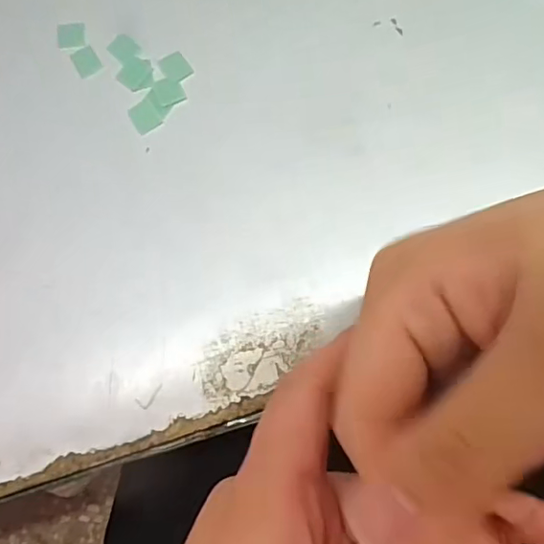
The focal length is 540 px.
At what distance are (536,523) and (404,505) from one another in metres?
0.065

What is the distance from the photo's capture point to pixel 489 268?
0.117 m

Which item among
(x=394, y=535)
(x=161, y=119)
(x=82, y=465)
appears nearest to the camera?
(x=394, y=535)

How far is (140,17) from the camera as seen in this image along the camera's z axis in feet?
0.729

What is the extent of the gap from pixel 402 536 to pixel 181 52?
0.624 ft

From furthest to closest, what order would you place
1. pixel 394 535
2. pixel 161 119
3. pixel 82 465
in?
pixel 161 119
pixel 82 465
pixel 394 535

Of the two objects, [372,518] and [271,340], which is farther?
[271,340]

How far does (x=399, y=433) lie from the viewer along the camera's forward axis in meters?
0.115

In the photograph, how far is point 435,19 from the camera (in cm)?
21.3

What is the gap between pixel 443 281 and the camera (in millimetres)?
122

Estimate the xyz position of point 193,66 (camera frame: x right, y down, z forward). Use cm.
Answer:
(-3.1, -8.2, 21.8)

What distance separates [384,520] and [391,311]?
4.5 cm

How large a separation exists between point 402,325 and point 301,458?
0.041 metres

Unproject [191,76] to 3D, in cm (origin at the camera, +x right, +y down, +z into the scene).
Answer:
(-3.2, -7.8, 21.7)

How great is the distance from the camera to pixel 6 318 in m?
0.228

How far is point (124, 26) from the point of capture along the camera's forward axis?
223mm

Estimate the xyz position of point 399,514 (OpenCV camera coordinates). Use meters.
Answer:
(0.025, 0.048, 0.108)

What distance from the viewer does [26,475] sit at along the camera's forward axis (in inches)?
7.66

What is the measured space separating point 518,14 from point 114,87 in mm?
160

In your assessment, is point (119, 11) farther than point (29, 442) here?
Yes

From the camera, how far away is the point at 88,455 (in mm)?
194

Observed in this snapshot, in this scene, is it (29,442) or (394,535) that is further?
(29,442)
